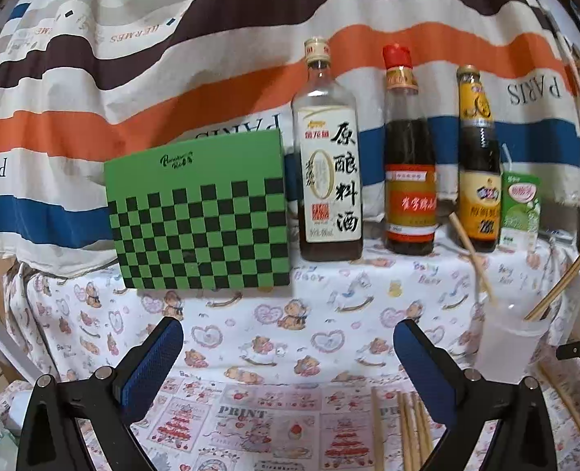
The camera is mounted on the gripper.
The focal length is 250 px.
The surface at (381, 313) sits 0.245 m from the camera.
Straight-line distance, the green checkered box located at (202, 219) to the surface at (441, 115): 0.307 m.
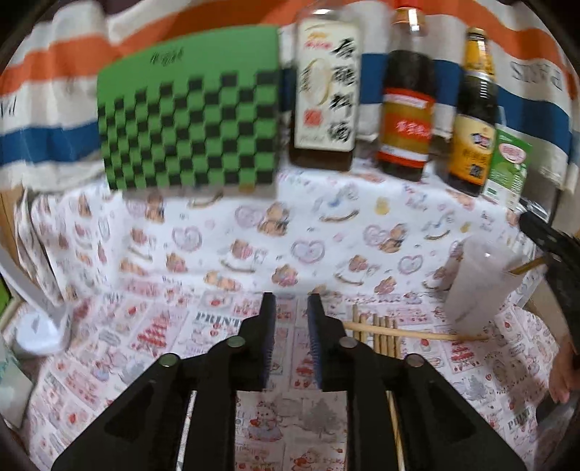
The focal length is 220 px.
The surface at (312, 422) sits 0.137 m from the camera.
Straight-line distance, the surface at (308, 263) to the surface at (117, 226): 0.239 m.
